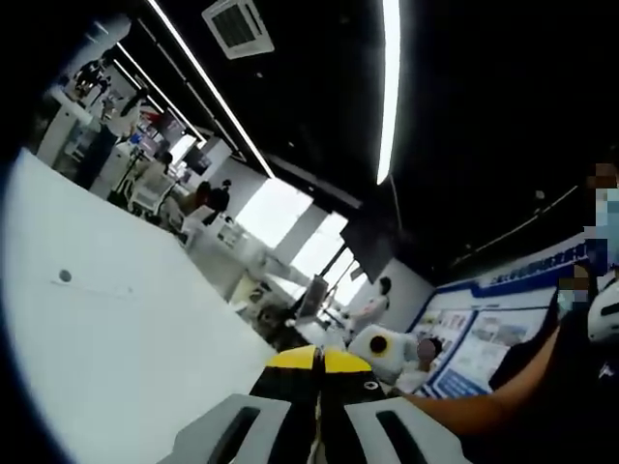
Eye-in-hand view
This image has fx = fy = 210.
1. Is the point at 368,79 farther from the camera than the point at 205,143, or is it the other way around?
The point at 205,143 is deeper.
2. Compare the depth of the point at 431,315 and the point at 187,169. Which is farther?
The point at 431,315, by depth.
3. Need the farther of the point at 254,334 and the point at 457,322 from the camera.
That's the point at 457,322.
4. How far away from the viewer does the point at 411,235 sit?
Somewhere near 3.80 meters.
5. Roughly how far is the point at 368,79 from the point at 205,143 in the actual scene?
The distance is about 5.52 meters.
